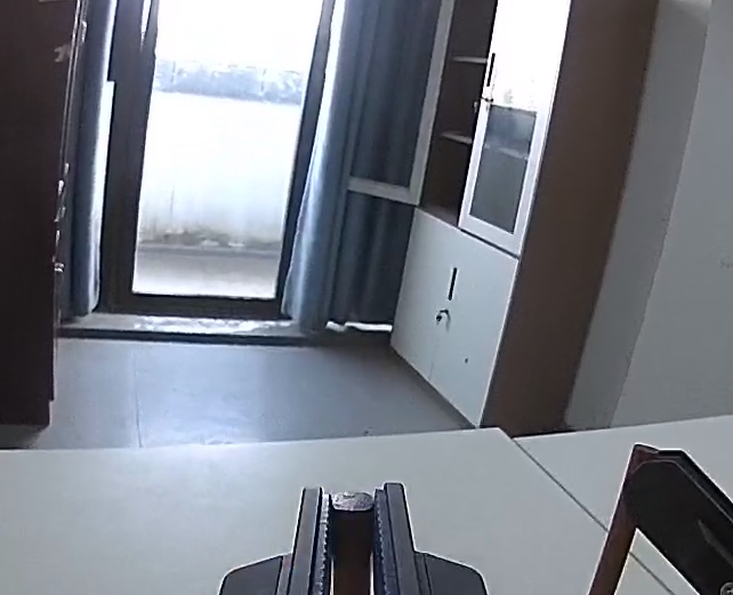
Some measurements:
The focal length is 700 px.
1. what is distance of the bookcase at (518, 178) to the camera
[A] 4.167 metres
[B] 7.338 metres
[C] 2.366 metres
C
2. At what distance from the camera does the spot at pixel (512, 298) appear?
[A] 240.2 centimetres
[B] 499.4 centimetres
A
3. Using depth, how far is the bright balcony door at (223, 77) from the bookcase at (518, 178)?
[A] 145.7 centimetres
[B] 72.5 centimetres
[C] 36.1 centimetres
A
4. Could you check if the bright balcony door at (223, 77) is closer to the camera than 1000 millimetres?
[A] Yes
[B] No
B
